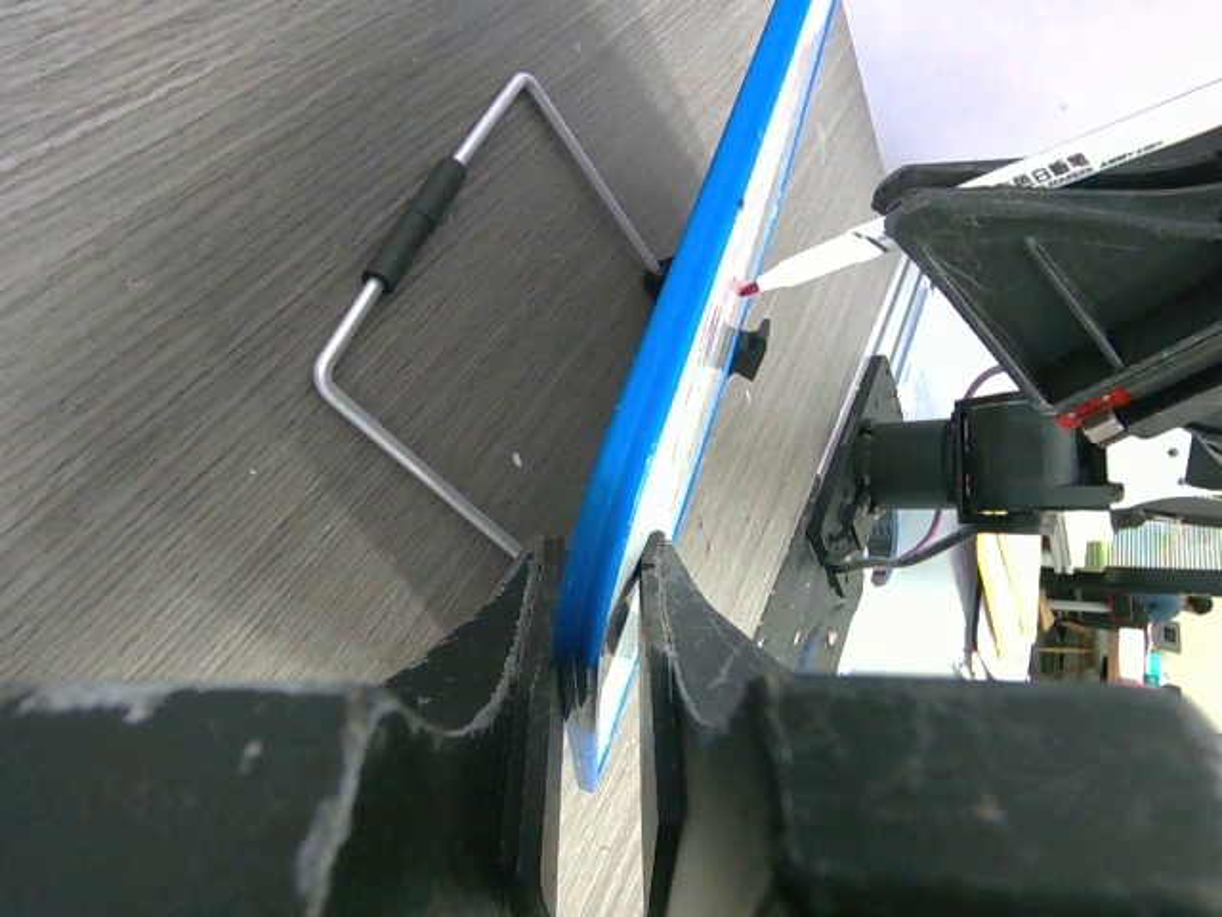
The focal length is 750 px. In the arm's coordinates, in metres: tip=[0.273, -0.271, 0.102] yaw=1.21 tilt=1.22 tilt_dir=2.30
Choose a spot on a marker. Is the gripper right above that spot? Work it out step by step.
Marker: pixel (1186, 115)
Going straight down, the gripper lands at: (337, 552)
Error right in the image: about 0.109 m
Error up in the image: about 0.106 m
Image right, in the arm's axes = (cos(yaw), sin(yaw)) = (cos(1.21), sin(1.21)) = (0.353, 0.936)
Image up, in the arm's axes = (-sin(yaw), cos(yaw)) = (-0.936, 0.353)
Move = error right * image right + error up * image up = 0.109 * (0.353, 0.936) + 0.106 * (-0.936, 0.353) = (-0.061, 0.139) m
New position = tip + move = (0.273, -0.271) + (-0.061, 0.139) = (0.212, -0.132) m
Distance to move = sqrt((-0.061)^2 + 0.139^2) = 0.152 m
Lined up (within 0.02 m)? 0.152 >= 0.02, so no
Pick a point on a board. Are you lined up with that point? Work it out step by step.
Board: pixel (646, 469)
Going straight down, the gripper lands at: (337, 552)
Error right in the image: about -0.037 m, after correcting for the viewing angle (in raw pixels, the point is right of the landing spot)
Error up in the image: about 0.012 m
Image right, in the arm's axes = (cos(yaw), sin(yaw)) = (cos(1.21), sin(1.21)) = (0.353, 0.936)
Image up, in the arm's axes = (-sin(yaw), cos(yaw)) = (-0.936, 0.353)
Move = error right * image right + error up * image up = -0.037 * (0.353, 0.936) + 0.012 * (-0.936, 0.353) = (-0.024, -0.030) m
New position = tip + move = (0.273, -0.271) + (-0.024, -0.030) = (0.249, -0.301) m
Distance to move = sqrt((-0.024)^2 + (-0.030)^2) = 0.038 m
Lined up (within 0.02 m)? 0.038 >= 0.02, so no
